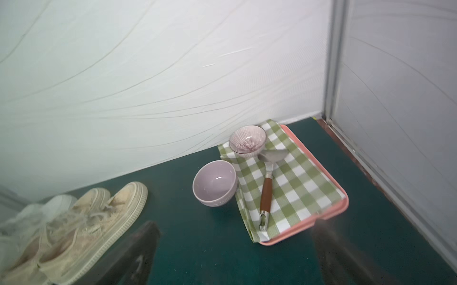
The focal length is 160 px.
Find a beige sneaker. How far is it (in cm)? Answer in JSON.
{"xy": [72, 256], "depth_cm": 38.6}
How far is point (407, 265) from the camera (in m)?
0.268
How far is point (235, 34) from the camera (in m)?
0.401
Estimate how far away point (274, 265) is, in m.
0.313
